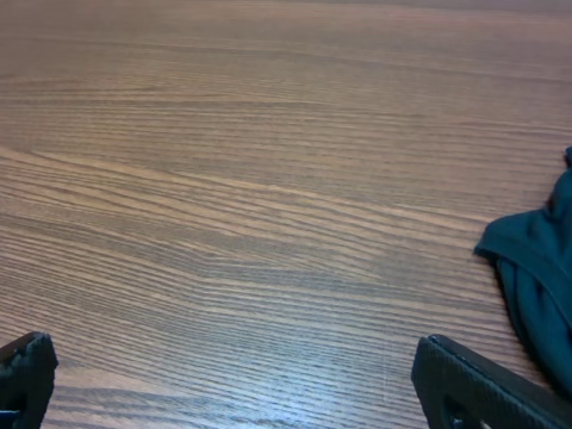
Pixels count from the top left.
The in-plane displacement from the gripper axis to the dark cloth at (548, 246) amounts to 19 cm to the right and 4 cm down.
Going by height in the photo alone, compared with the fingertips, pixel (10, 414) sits lower.
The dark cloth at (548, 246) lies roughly 23 cm from the fingertips.
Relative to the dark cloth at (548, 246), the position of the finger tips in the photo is lower.
